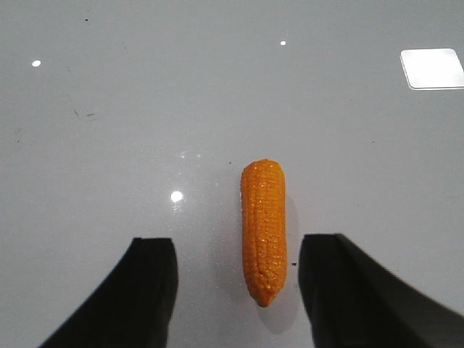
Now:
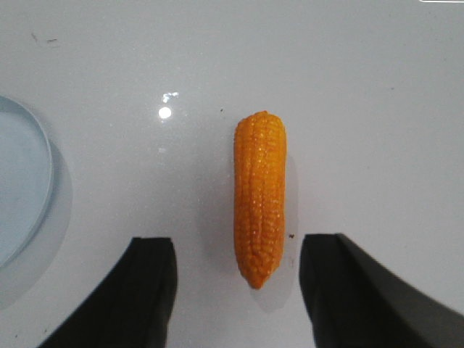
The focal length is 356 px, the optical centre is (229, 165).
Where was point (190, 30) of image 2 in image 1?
[203, 104]
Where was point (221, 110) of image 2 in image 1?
[229, 163]
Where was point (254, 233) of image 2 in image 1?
[260, 254]
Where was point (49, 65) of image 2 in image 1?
[87, 133]
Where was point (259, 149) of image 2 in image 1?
[262, 186]
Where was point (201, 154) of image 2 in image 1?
[213, 198]
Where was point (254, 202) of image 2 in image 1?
[258, 228]
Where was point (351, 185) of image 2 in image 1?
[343, 220]
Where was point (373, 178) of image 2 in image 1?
[362, 214]
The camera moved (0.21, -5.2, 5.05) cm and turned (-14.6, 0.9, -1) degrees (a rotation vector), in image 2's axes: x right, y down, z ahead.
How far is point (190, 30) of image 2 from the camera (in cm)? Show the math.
Match in image 1: (203, 104)
Lens distortion: small
Corrected for the turn = (203, 104) rotated by (14.6, -0.9, 1) degrees = (197, 3)
Disparity in y = 3 − 30 = -27 px
Pixels from centre = 3 − 165 = -162 px
Depth = (focal length × move down − pixels from centre × move ahead) / disparity = (356 × (-5.2) − (-162) × 5.05) / (-27) = (-1851.2 − (-818.1)) / (-27) = -1033.1 / (-27) = 38.3 cm
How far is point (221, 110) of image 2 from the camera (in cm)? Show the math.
Match in image 1: (229, 163)
Lens distortion: small
Corrected for the turn = (229, 163) rotated by (14.6, -0.9, 1) degrees = (224, 70)
Disparity in y = 70 − 110 = -40 px
Pixels from centre = 70 − 165 = -95 px
Depth = (focal length × move down − pixels from centre × move ahead) / disparity = (356 × (-5.2) − (-95) × 5.05) / (-40) = (-1851.2 − (-479.75)) / (-40) = -1371.45 / (-40) = 34.3 cm
